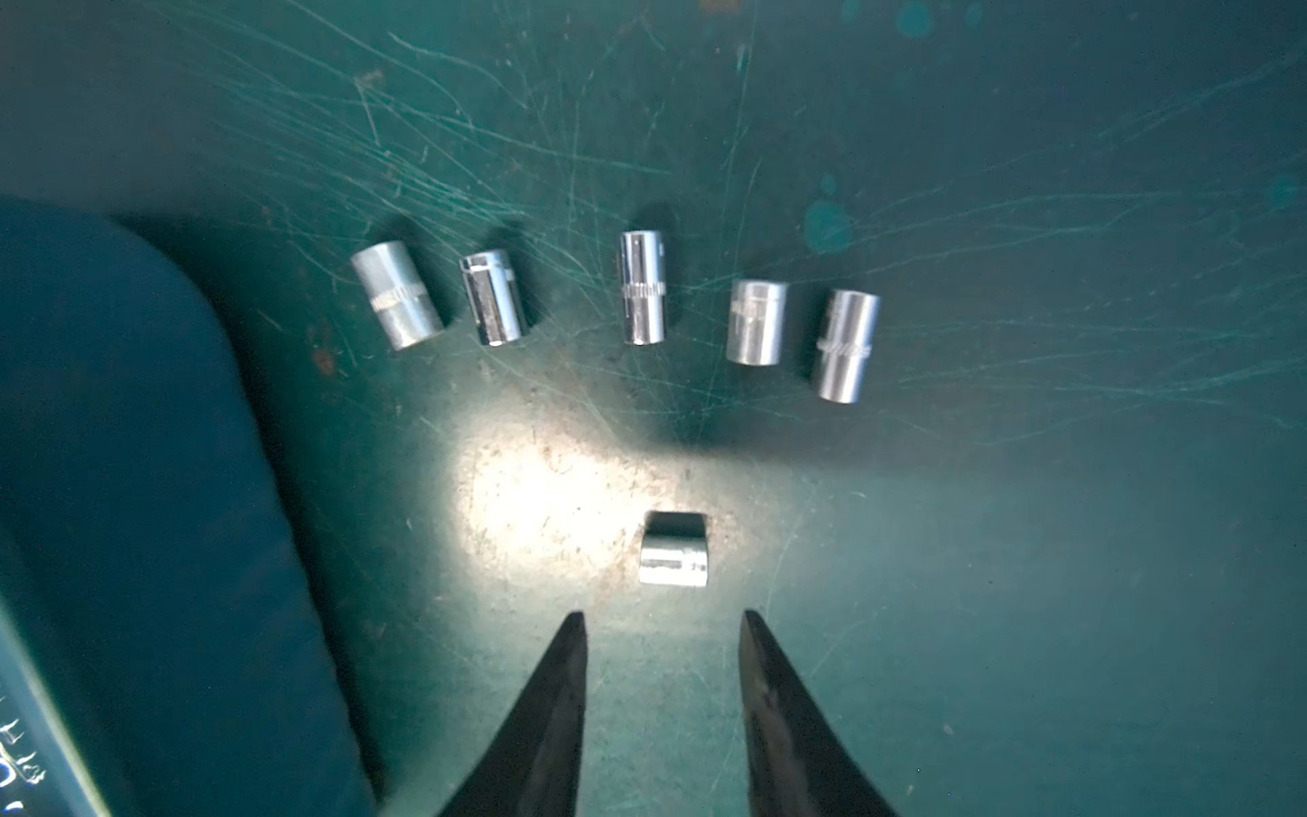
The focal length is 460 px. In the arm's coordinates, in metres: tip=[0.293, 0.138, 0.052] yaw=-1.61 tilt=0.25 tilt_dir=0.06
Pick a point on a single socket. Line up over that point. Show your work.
Single socket: pixel (672, 550)
Spot straight below the gripper: (656, 567)
Gap right in the picture ≈ 0.005 m
Gap up in the picture ≈ 0.004 m
Picture right, in the arm's axes = (cos(yaw), sin(yaw)) = (cos(-1.61), sin(-1.61)) = (-0.039, -0.999)
Picture up, in the arm's axes = (-sin(yaw), cos(yaw)) = (0.999, -0.039)
Move = gap right × picture right + gap up × picture up = 0.005 × (-0.039, -0.999) + 0.004 × (0.999, -0.039) = (0.004, -0.005) m
Goal = tip + move = (0.293, 0.138) + (0.004, -0.005) = (0.297, 0.133) m
Distance to move = √(0.004² + (-0.005)²) = 0.006 m
Already lined up (within 0.02 m)? 0.006 < 0.02, so yes
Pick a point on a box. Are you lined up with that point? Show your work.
Box: pixel (141, 460)
Spot straight below the gripper: (656, 567)
Gap right in the picture ≈ -0.105 m
Gap up in the picture ≈ 0.038 m
Picture right, in the arm's axes = (cos(yaw), sin(yaw)) = (cos(-1.61), sin(-1.61)) = (-0.039, -0.999)
Picture up, in the arm's axes = (-sin(yaw), cos(yaw)) = (0.999, -0.039)
Move = gap right × picture right + gap up × picture up = -0.105 × (-0.039, -0.999) + 0.038 × (0.999, -0.039) = (0.042, 0.103) m
Goal = tip + move = (0.293, 0.138) + (0.042, 0.103) = (0.335, 0.241) m
Distance to move = √(0.042² + 0.103²) = 0.111 m
Lined up (within 0.02 m)? 0.111 ≥ 0.02, so no
